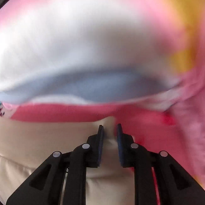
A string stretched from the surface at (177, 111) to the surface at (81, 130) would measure 21 cm.
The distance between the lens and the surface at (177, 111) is 18 cm.
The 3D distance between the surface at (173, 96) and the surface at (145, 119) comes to 7 cm.
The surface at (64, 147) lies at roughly 11 cm from the camera.
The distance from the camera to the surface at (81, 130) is 13 cm.
